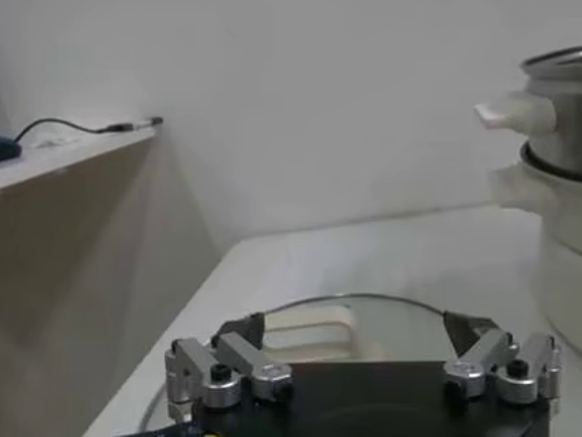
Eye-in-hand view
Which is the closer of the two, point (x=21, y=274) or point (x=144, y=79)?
Point (x=144, y=79).
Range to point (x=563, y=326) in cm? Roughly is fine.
33 cm.
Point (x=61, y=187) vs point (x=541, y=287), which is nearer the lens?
Point (x=541, y=287).
